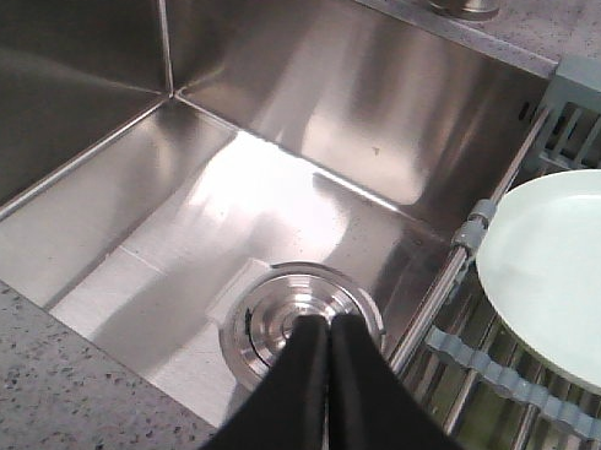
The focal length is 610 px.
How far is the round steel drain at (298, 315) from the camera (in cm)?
51.8
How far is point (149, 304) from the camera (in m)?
0.501
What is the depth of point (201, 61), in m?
0.623
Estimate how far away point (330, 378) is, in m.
0.094
